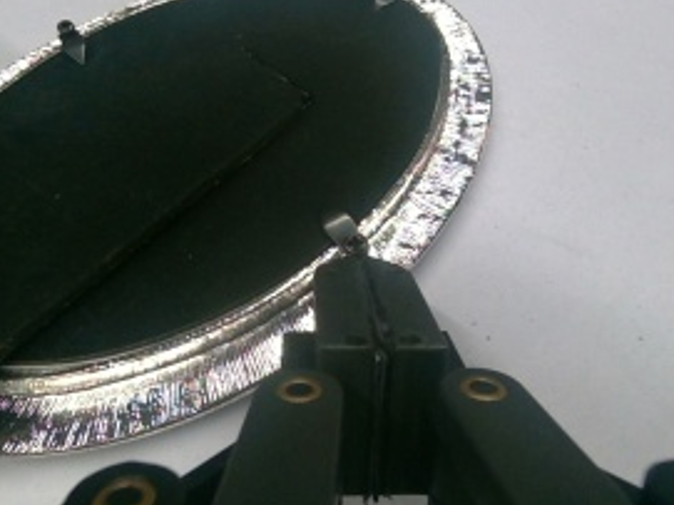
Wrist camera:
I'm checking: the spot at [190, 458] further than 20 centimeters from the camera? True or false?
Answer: False.
